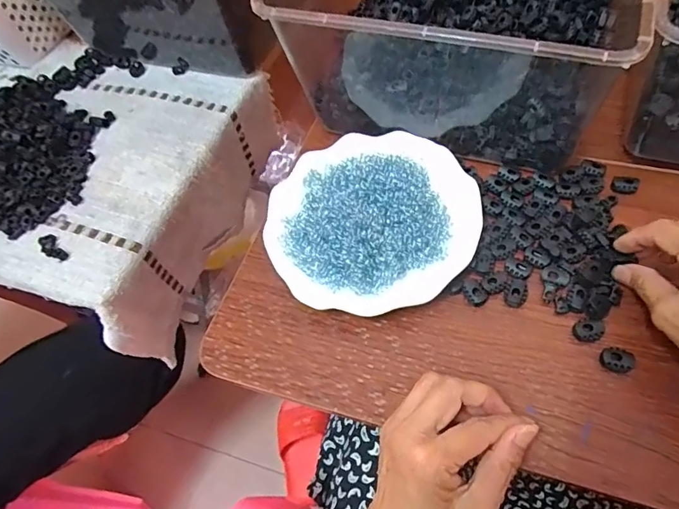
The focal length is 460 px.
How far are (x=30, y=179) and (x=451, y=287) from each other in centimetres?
46.5

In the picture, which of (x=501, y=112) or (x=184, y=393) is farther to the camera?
(x=184, y=393)

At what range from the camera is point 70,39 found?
686mm

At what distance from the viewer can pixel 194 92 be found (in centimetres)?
59.4

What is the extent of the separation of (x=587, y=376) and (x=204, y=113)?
1.647 ft

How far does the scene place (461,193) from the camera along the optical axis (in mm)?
394

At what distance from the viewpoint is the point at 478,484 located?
271mm

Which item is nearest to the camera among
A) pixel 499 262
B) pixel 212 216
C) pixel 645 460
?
pixel 645 460

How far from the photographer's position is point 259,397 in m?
0.88

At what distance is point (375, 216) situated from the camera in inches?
14.95

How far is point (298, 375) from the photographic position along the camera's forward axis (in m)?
0.36

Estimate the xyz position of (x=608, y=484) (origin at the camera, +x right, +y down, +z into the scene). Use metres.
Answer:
(0.179, 0.153, 0.287)

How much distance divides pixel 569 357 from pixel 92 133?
567 millimetres

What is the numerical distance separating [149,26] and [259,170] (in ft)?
0.77

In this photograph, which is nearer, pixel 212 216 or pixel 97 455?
pixel 212 216

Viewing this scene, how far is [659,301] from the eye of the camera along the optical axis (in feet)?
0.96

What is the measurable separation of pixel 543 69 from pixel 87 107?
53.9 centimetres

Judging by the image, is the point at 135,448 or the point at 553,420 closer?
the point at 553,420

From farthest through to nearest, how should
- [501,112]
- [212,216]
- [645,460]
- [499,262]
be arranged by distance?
1. [212,216]
2. [501,112]
3. [499,262]
4. [645,460]

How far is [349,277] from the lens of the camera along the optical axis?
36.9 cm

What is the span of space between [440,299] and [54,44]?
64.2 centimetres

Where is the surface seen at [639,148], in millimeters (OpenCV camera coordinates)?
(273, -96, 389)

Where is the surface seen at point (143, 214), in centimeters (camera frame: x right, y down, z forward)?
(-20.4, -4.3, 50.3)
